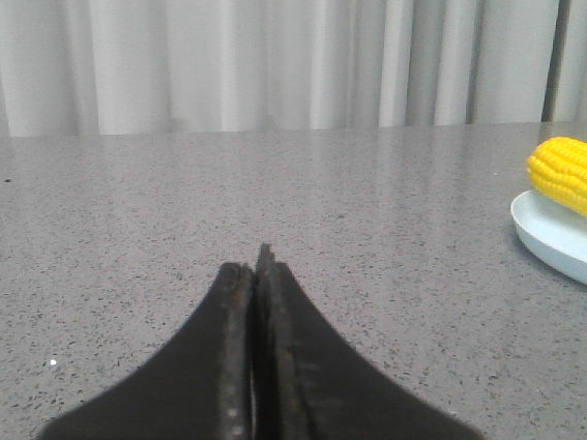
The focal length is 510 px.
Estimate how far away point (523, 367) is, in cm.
24.9
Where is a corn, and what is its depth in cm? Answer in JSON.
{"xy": [558, 164], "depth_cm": 39.0}
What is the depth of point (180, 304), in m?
0.31
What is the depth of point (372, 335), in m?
0.28
